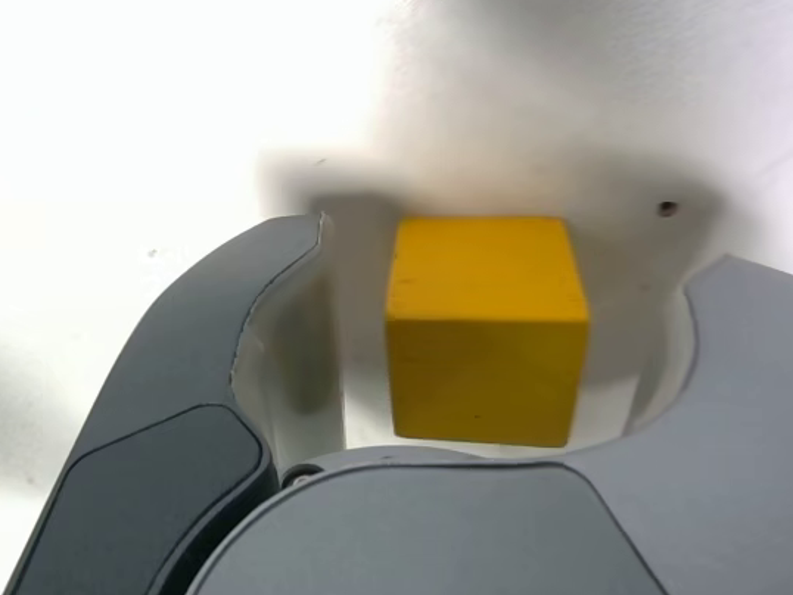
Input: How wide do my fingers need to spread to hold the yellow cube at (488, 326)?
[A] 0.015 m
[B] 0.024 m
[C] 0.039 m
[D] 0.062 m
Output: [C]
Input: How far away does the yellow cube at (488, 326) sit from the point where this was shot?
[A] 0.033 m
[B] 0.061 m
[C] 0.113 m
[D] 0.208 m
Output: [C]
